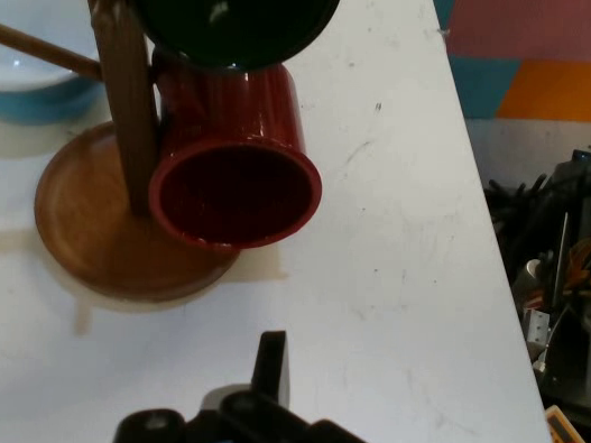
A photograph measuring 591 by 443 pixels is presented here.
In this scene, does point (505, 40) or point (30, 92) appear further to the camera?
point (505, 40)

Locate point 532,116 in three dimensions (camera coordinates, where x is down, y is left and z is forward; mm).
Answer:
(-204, -457, 1310)

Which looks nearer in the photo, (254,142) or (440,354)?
(254,142)

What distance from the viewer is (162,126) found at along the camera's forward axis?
15.93 inches

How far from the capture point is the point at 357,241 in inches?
19.12

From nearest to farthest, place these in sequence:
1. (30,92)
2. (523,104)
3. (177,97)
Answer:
1. (177,97)
2. (30,92)
3. (523,104)

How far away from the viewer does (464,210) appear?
50.8 centimetres

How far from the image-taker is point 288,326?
0.45 m

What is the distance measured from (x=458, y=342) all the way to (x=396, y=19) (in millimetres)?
313

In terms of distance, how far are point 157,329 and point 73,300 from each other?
59mm

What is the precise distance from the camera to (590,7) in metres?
1.09

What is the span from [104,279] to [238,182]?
108 millimetres

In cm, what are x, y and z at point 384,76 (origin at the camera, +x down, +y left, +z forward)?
(-12.3, -7.5, 57.7)

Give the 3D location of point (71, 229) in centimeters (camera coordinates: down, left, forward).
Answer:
(0.5, 14.9, 45.7)

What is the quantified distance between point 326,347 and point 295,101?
0.16 m

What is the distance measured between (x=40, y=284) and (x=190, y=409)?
0.13 m

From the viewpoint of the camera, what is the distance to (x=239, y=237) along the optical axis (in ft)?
1.41

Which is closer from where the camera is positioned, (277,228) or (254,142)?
(254,142)

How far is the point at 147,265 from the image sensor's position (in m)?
0.45

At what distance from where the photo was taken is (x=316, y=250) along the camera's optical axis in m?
0.48

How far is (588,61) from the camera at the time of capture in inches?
47.02

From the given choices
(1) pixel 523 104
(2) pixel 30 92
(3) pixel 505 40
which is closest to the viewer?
(2) pixel 30 92

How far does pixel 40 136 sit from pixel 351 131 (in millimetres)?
236
